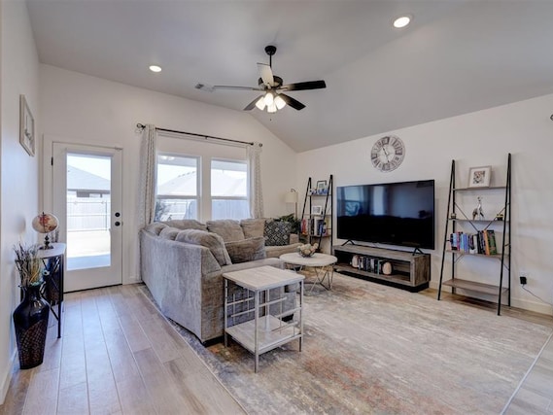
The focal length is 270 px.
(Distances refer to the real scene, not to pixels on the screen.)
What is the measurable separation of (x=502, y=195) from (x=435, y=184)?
810mm

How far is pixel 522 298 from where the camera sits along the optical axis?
3260 mm

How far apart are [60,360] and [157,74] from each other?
361cm

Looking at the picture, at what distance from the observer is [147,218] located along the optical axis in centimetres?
434

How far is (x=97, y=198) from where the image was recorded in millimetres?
4065

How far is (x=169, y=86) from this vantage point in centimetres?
439

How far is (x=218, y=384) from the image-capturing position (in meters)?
1.86

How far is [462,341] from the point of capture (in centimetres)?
247

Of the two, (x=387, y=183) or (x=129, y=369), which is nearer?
(x=129, y=369)

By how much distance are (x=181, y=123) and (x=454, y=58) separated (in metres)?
4.09

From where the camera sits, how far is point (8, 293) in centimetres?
193

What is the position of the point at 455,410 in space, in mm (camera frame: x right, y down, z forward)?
(1077, 1223, 1637)

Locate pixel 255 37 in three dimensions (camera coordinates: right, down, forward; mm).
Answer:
(-236, -1881, 3017)

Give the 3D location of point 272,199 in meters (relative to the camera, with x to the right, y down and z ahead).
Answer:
(-0.09, -0.17, 6.08)

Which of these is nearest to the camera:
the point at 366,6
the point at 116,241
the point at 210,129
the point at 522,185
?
the point at 366,6

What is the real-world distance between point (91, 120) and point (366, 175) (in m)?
4.53

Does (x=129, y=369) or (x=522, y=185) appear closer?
(x=129, y=369)

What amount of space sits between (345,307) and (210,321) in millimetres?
1679

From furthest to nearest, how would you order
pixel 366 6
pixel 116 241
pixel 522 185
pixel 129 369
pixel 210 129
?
pixel 210 129, pixel 116 241, pixel 522 185, pixel 366 6, pixel 129 369

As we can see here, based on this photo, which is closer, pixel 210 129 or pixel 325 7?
pixel 325 7

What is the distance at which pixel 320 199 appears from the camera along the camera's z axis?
5.98 meters

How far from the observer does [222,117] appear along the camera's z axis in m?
5.31

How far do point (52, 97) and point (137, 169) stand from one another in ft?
4.56
